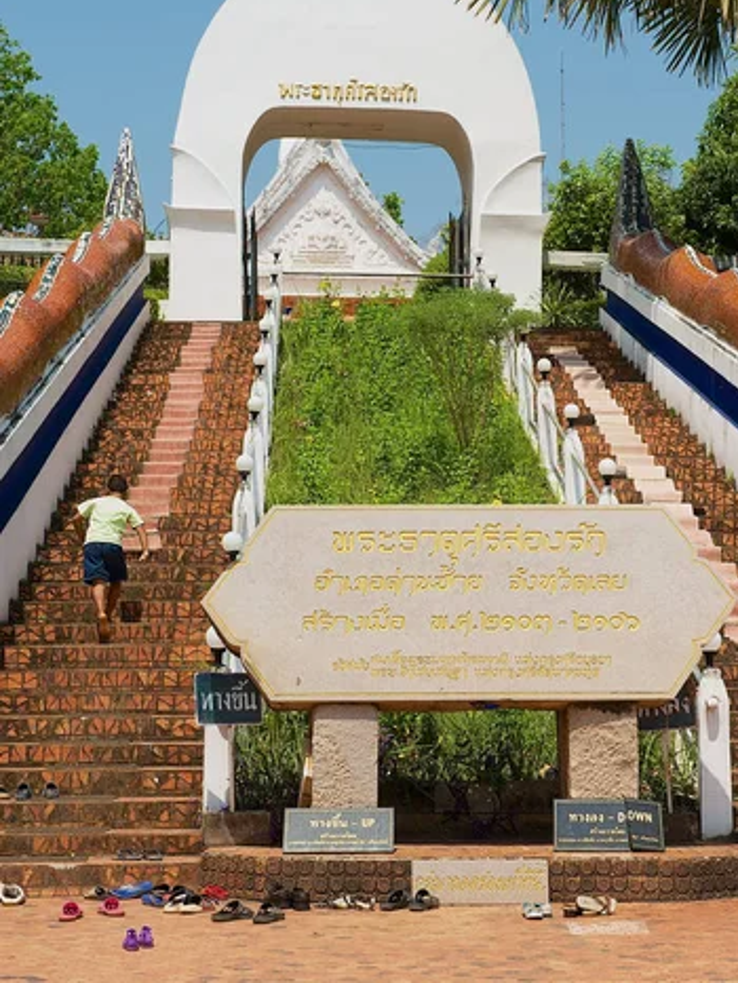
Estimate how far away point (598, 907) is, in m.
7.969
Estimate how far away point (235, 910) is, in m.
7.859
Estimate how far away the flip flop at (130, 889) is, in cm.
827.3
